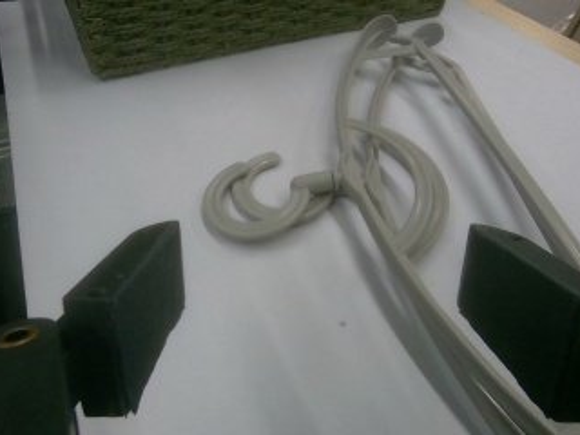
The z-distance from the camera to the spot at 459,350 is nineteen centimetres.
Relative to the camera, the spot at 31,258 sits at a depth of twenty-one centimetres.
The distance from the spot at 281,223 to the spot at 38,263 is fourteen centimetres.
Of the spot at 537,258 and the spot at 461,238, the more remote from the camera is the spot at 461,238.
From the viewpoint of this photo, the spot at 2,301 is twenty-four centimetres away.
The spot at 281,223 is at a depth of twenty-three centimetres.
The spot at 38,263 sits twenty-one centimetres from the camera.
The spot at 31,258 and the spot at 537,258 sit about twenty-three centimetres from each other.
